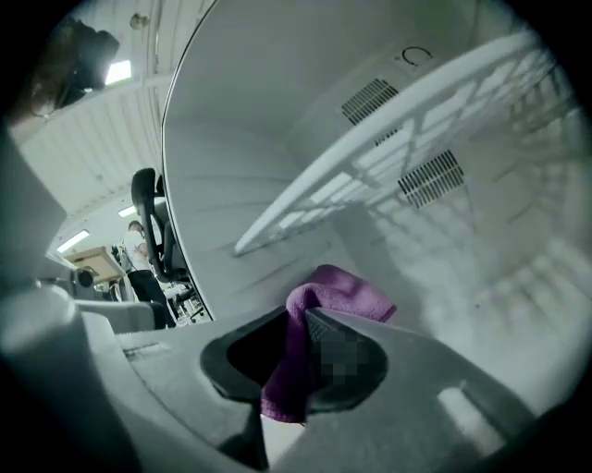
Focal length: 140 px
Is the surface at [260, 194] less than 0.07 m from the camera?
No

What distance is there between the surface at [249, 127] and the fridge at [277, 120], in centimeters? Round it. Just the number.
5

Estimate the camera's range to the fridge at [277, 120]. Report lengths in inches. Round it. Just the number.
8

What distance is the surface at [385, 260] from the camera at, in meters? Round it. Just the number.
0.20

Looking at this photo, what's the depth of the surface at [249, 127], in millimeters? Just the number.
193

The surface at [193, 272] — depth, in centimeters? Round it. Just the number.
9

